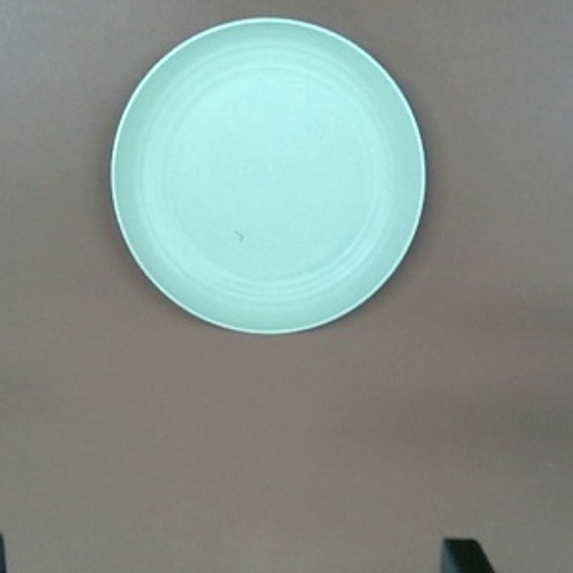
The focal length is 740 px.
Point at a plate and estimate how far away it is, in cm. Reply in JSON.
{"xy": [271, 164], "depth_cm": 54.6}
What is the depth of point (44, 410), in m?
0.596
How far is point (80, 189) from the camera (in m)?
0.560
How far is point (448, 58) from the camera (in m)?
0.532
